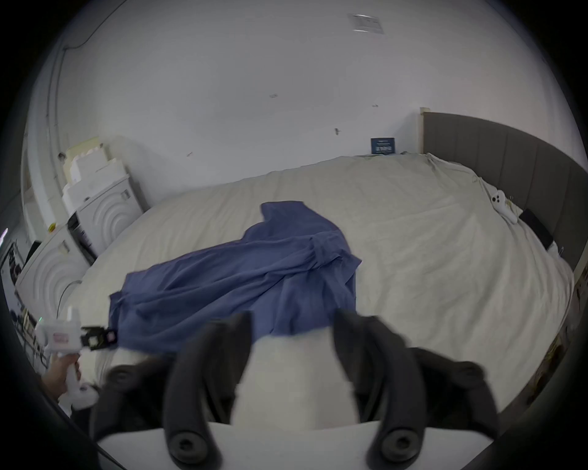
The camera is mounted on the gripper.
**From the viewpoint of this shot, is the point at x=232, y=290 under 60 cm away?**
yes

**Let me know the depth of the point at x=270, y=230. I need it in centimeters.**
The camera is separated from the point at x=270, y=230 by 41 cm.

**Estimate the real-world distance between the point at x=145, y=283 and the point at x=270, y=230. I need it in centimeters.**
The distance of the point at x=145, y=283 from the point at x=270, y=230 is about 38 cm.

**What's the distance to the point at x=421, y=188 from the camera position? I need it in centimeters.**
The range from the camera to the point at x=421, y=188 is 48 cm.

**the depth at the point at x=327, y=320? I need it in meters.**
The distance from the camera to the point at x=327, y=320 is 0.23 m.

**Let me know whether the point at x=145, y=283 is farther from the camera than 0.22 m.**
yes

